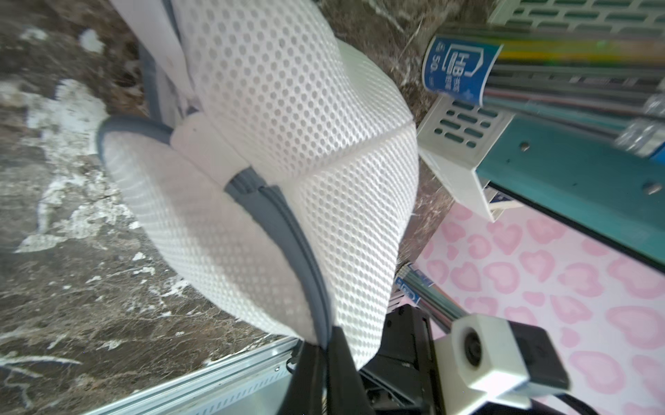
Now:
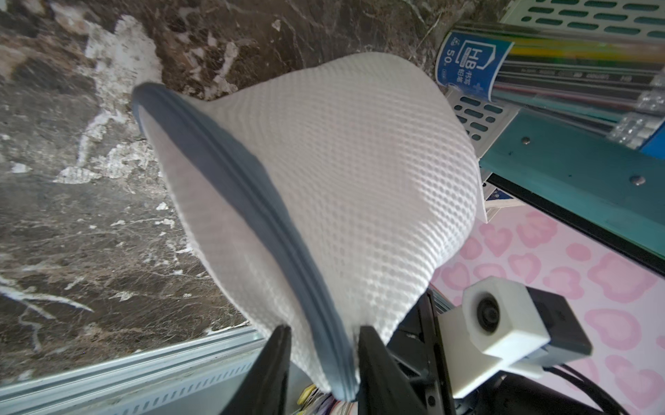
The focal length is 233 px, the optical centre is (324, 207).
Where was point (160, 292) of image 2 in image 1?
[150, 335]
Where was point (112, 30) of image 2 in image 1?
[53, 97]
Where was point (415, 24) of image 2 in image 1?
[394, 35]
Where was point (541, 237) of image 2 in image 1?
[553, 232]
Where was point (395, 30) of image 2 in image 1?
[371, 45]
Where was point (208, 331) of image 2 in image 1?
[207, 362]
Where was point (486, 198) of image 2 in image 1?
[489, 201]
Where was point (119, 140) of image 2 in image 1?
[81, 202]
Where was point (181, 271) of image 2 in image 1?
[169, 312]
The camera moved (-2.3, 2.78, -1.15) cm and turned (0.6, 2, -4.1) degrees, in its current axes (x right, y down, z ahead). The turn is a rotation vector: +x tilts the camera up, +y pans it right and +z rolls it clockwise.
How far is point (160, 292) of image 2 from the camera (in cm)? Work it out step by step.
In image 1: (150, 335)
Lens distortion: small, but non-square pixels can throw off triangulation
Depth ≈ 23.1 cm
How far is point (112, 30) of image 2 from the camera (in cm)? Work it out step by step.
In image 1: (53, 97)
Lens distortion: small, but non-square pixels can throw off triangulation
Depth ≈ 12.4 cm
